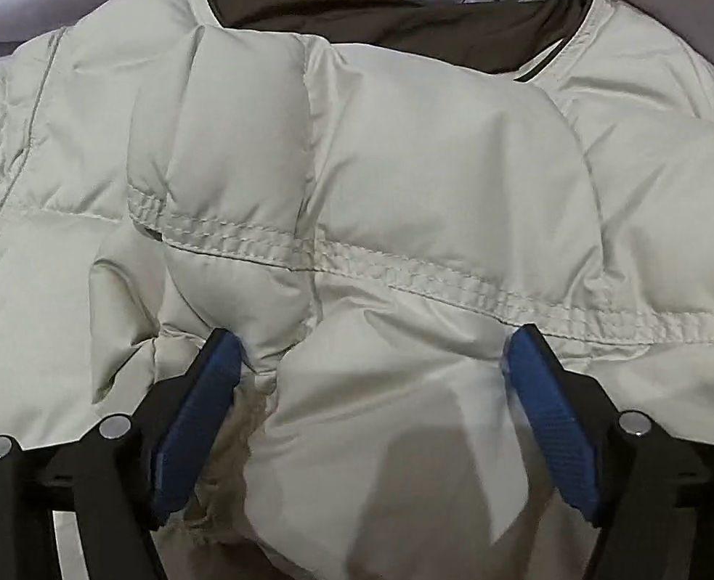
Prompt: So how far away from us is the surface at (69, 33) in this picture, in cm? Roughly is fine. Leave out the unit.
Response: 16

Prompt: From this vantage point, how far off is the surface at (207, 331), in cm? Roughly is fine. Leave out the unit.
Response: 12

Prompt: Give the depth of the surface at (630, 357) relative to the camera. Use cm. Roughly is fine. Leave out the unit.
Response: 11

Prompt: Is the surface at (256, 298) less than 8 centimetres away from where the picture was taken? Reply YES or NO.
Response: NO.

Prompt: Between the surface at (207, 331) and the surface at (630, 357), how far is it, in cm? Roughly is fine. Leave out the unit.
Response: 12

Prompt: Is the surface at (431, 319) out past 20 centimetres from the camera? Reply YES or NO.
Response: NO.

